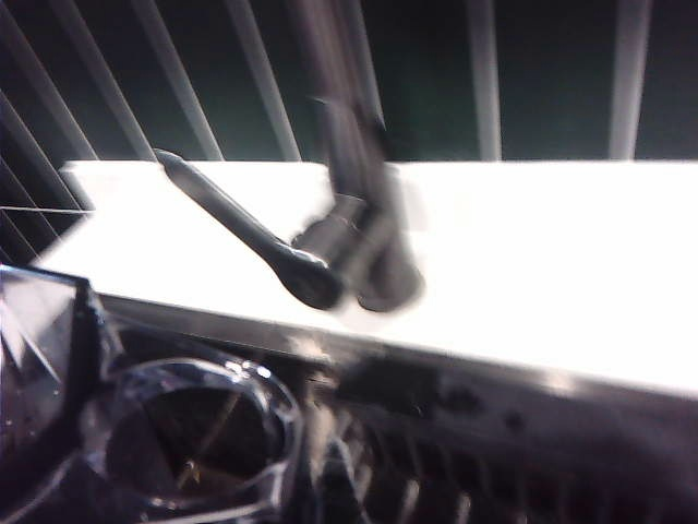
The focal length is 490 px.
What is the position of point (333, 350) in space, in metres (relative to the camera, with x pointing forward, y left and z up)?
(0.313, 0.014, -0.057)

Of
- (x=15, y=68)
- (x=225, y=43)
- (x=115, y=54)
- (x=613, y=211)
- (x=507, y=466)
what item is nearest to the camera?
(x=507, y=466)

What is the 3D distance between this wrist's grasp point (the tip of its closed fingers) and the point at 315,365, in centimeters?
21.6

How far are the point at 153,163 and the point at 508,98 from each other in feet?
1.052

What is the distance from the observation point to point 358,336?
12.67 inches

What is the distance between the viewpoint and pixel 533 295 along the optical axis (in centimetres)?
31.8

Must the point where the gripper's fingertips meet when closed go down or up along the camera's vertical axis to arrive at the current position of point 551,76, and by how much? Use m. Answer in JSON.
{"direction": "up", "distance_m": 0.143}

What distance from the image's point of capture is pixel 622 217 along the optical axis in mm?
315

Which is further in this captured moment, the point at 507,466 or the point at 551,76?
the point at 551,76

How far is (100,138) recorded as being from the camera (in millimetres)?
461

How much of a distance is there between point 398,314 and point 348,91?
14.9cm

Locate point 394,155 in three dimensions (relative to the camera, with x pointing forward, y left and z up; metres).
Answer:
(0.359, -0.028, 0.076)

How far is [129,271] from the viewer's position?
0.440 metres

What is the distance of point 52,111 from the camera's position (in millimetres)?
461

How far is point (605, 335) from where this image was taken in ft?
0.930

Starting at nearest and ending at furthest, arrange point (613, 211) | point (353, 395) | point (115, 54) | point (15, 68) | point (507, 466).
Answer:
point (507, 466)
point (353, 395)
point (613, 211)
point (115, 54)
point (15, 68)

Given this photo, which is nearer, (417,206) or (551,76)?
(551,76)

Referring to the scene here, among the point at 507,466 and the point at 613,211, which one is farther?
the point at 613,211

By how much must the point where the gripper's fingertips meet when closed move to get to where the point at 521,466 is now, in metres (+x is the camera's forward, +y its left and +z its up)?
(0.152, -0.092, -0.065)

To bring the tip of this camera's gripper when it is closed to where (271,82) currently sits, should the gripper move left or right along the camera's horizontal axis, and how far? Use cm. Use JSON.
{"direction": "left", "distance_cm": 5.1}

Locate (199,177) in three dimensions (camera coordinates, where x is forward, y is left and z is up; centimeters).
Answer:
(24.3, 7.7, 4.1)

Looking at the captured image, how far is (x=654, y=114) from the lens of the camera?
11.02 inches

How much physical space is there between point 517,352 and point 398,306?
0.263 ft

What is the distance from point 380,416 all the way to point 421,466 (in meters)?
0.048

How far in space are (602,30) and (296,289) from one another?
21.1cm

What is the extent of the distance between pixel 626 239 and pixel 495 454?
17.0 cm

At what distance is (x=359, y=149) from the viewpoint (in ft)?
0.865
